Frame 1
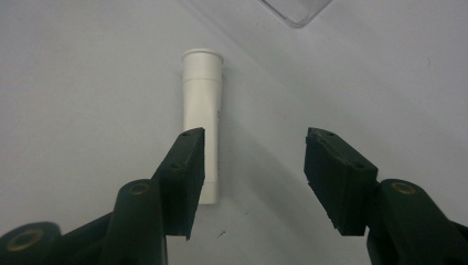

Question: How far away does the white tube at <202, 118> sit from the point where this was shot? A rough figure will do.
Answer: approx. 0.14 m

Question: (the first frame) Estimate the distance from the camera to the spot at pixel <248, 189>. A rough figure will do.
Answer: approx. 0.15 m

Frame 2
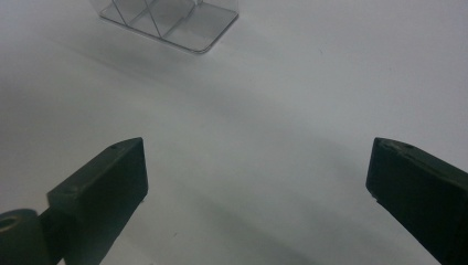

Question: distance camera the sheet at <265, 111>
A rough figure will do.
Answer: approx. 0.16 m

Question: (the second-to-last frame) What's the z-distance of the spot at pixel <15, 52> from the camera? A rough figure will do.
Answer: approx. 0.18 m

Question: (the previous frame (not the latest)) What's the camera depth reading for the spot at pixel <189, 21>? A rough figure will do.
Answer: approx. 0.18 m

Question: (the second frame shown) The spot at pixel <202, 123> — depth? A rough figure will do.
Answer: approx. 0.16 m

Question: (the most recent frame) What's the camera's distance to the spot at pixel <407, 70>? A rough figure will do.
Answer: approx. 0.16 m

